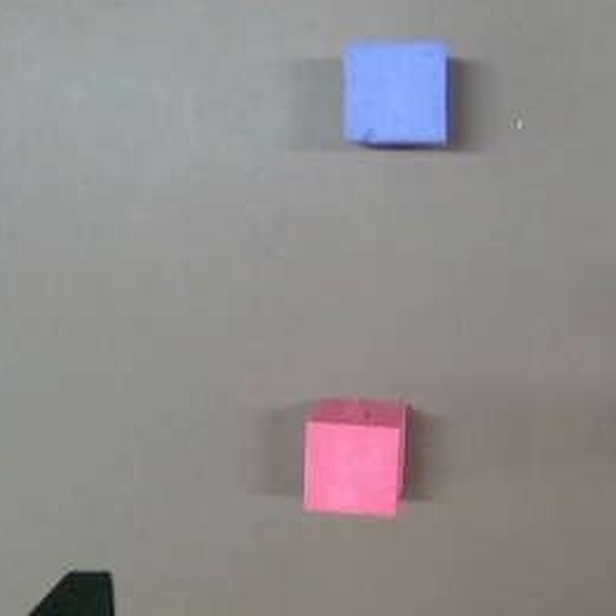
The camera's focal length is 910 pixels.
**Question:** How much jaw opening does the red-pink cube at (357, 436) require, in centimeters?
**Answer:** Maybe 6.1 centimeters.

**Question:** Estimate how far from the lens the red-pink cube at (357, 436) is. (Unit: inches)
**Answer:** Depth: 22.8 inches.

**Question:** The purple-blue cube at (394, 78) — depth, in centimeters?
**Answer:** Maybe 55.2 centimeters.

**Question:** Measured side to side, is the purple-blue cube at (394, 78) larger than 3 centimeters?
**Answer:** yep

